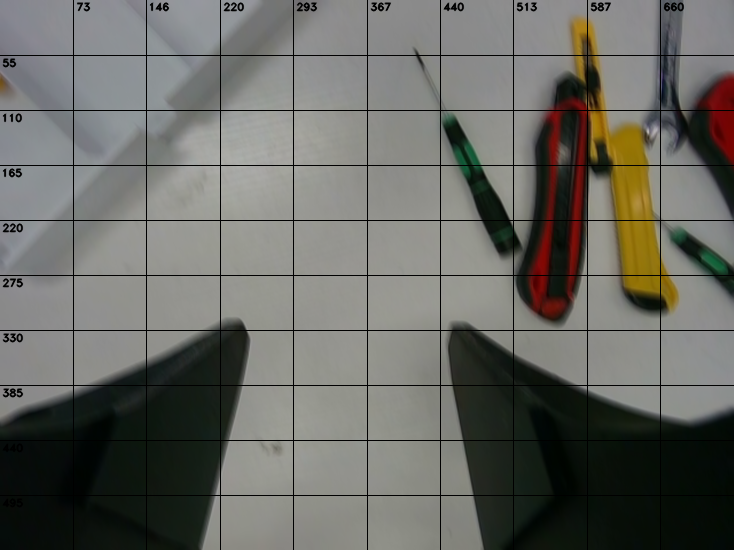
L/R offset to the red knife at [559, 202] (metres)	0.131 right
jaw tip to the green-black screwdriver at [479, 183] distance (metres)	0.182
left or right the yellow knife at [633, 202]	right
